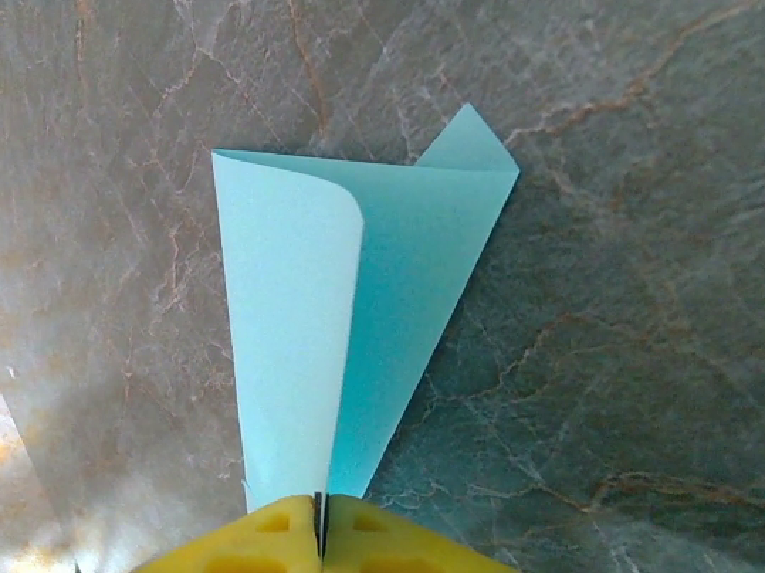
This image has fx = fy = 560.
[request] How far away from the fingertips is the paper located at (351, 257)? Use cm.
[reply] 4.8
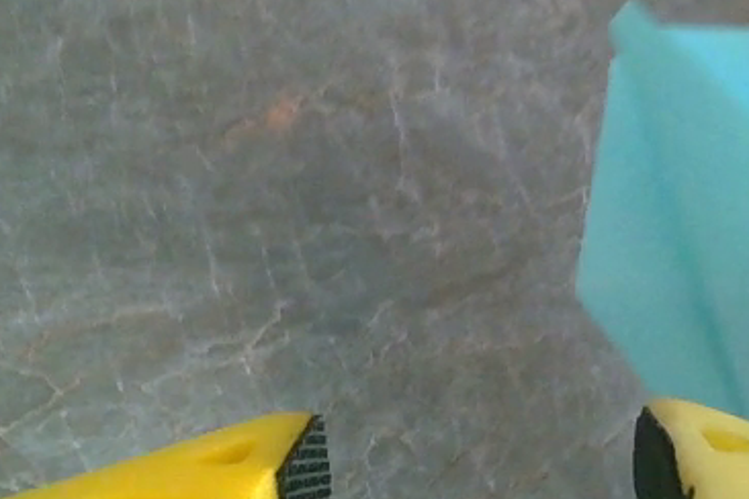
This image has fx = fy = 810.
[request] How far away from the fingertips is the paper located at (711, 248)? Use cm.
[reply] 19.0
